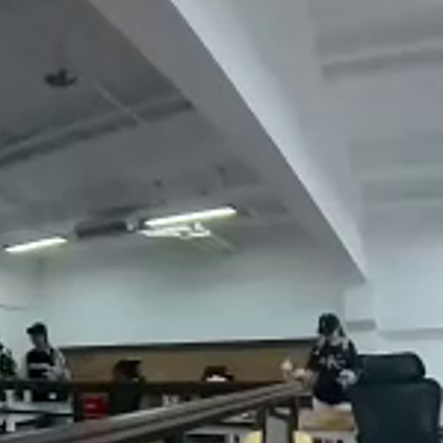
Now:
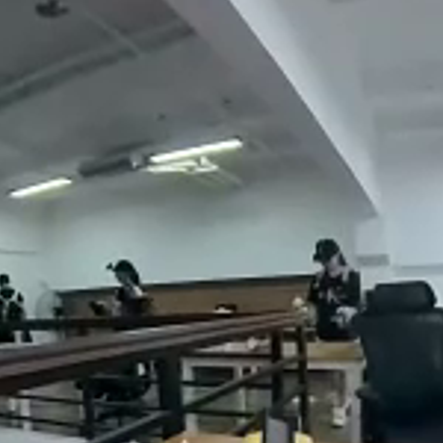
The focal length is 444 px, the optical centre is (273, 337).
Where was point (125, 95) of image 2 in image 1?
[124, 161]
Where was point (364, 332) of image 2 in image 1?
[356, 401]
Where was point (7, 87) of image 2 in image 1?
[10, 146]
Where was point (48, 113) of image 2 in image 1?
[48, 174]
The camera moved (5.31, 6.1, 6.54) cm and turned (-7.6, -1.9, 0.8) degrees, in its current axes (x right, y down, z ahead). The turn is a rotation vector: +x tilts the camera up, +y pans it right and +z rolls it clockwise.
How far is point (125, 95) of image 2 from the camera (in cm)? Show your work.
In image 1: (124, 161)
Lens distortion: too large to triangulate
Depth by eye ≈ 437.5 cm
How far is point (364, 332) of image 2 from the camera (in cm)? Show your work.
In image 1: (356, 401)
Lens distortion: small
With the camera's turn undone = (356, 401) rotated by (7.6, 1.9, -0.8) degrees = (371, 341)
Disparity in y = 341 - 332 = 9 px, too small to triangulate
Depth by eye ≈ 230.1 cm
